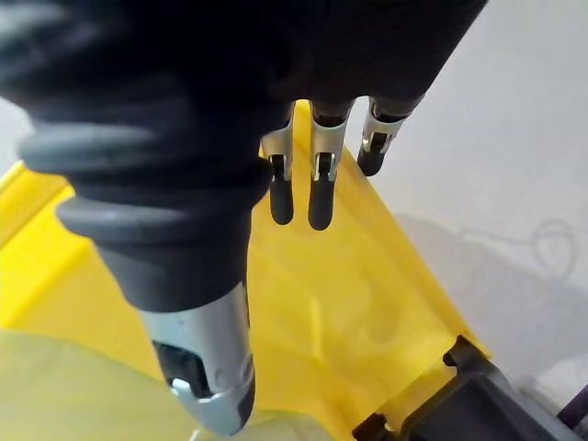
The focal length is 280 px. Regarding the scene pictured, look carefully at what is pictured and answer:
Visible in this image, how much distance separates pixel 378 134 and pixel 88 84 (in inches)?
4.48

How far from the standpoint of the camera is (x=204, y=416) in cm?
8.0

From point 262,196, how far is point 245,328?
3.7cm

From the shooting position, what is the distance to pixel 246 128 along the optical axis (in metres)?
0.052

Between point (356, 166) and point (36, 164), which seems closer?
point (36, 164)

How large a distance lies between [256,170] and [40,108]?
3.6 centimetres

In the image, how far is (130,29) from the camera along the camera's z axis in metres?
0.037

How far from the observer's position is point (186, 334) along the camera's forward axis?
63 mm

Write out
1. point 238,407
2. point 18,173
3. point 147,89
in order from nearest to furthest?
point 147,89 → point 238,407 → point 18,173

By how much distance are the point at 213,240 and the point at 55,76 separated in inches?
1.32

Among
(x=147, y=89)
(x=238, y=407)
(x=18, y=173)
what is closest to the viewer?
(x=147, y=89)

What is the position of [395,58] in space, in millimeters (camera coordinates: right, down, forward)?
(23, -38, 61)

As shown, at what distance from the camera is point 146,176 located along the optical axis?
0.159 feet

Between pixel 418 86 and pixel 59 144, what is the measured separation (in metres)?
0.081

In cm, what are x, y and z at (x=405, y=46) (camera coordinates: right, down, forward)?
(2.4, -3.8, 5.8)

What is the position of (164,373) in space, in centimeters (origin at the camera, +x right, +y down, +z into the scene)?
(-3.2, 3.7, 7.4)

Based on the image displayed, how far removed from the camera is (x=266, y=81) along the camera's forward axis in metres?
0.051

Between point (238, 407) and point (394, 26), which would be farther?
point (238, 407)

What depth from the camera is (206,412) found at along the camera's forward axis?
3.08 inches

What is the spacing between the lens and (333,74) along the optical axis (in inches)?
2.53

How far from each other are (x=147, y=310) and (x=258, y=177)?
3.9 cm

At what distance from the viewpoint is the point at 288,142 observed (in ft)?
0.421

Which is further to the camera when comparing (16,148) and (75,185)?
(16,148)
